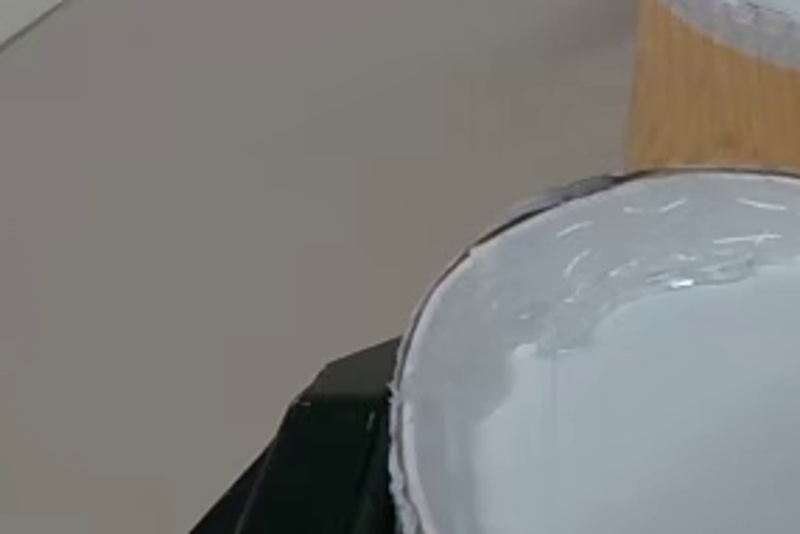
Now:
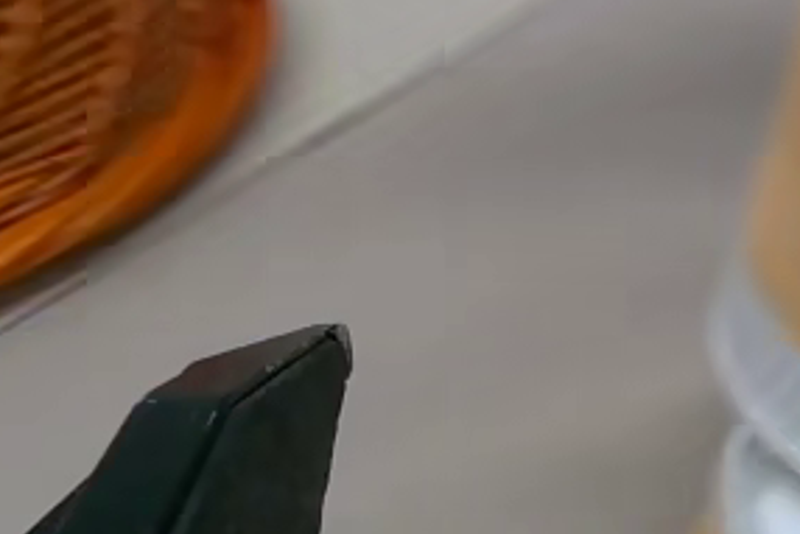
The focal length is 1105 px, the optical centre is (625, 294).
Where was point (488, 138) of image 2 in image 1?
[106, 103]
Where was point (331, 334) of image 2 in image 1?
on the gripper
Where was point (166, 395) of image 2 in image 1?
on the gripper
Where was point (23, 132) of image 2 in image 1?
out of view
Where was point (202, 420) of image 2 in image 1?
on the gripper
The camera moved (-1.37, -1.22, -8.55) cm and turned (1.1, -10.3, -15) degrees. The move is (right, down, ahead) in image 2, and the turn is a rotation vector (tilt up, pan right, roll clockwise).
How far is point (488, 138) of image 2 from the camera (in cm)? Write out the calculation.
Same point in image 1: (106, 103)
Lens distortion: small
Corrected for the turn = (106, 103) rotated by (-1.1, 10.3, 15) degrees = (390, 41)
Parallax in x = 390 − 488 = -98 px
Pixels from centre = 390 − 625 = -235 px
Depth = (focal length × move right − pixels from centre × move ahead) / parallax = (1105 × (-1.37) − (-235) × (-8.55)) / (-98) = (-1513.85 − 2009.25) / (-98) = -3523.1 / (-98) = 35.9 cm
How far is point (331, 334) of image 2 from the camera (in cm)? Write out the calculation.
Same point in image 1: it moves with the camera, so can't triangulate
Depth ≈ 10.0 cm
